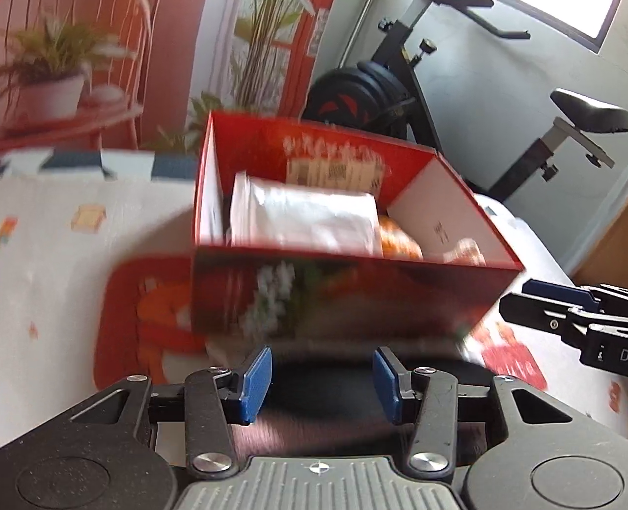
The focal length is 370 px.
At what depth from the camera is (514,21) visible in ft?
3.113

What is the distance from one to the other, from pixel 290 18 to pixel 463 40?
719mm

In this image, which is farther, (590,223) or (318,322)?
(590,223)

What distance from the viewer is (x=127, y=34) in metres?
0.589

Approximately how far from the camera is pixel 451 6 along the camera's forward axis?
70.8cm

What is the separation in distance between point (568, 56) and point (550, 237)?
2.144 feet

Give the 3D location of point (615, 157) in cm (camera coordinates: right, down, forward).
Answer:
(93.0, -31.2, 82.1)

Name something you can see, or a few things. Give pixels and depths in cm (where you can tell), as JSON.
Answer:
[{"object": "orange patterned soft pack", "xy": [398, 243], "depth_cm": 41.7}, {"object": "red cardboard box", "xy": [327, 299], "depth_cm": 29.5}, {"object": "white plastic pouch", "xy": [308, 223], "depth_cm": 33.4}, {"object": "exercise bike", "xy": [425, 98]}, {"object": "red mat", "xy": [146, 324], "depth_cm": 32.1}]

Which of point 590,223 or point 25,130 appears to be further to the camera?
point 590,223

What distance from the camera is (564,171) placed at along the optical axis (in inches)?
39.97

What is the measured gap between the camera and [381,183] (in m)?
0.500

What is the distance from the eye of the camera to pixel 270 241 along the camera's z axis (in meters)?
0.316

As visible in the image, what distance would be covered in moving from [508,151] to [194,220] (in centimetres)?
122.9

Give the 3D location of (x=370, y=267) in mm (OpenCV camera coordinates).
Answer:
(43, 9, 278)

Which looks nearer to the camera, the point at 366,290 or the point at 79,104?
the point at 366,290

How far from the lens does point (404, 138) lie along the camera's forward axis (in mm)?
1184

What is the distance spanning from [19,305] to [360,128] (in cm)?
117.0

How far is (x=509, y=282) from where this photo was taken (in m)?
0.332
